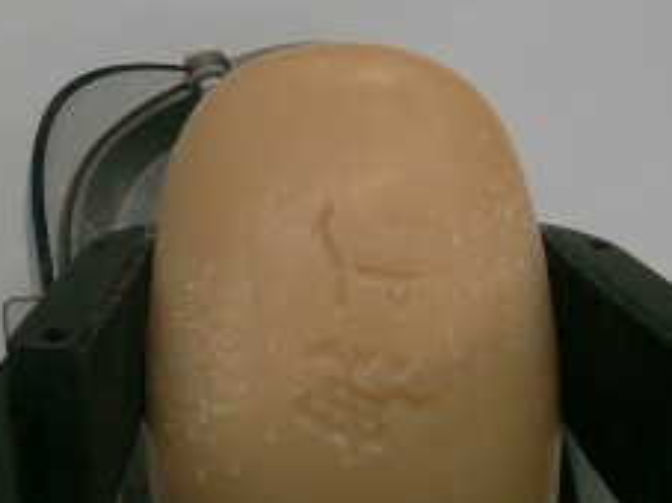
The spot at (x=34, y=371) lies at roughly 6.5 cm from the camera.
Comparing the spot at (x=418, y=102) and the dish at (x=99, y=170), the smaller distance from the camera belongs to the spot at (x=418, y=102).
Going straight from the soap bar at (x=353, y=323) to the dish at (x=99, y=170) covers 8.3 cm.
